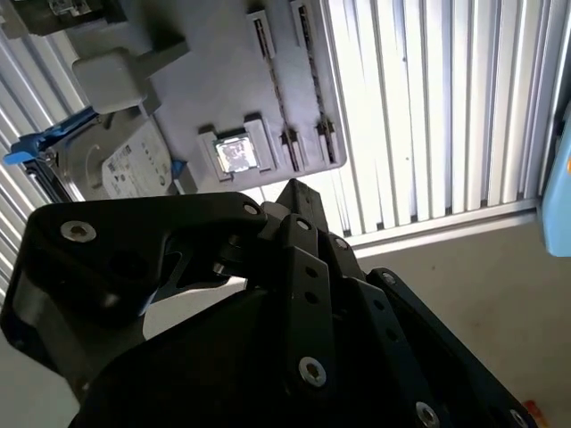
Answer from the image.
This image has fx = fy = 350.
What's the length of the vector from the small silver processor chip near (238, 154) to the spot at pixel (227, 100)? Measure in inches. 2.0
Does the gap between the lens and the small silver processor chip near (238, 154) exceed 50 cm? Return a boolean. False
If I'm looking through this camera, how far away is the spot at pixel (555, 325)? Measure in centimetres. 52.3
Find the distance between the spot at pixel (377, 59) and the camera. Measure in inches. 12.4
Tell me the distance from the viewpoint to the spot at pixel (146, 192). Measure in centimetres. 29.2
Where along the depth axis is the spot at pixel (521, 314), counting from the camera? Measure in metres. 0.509
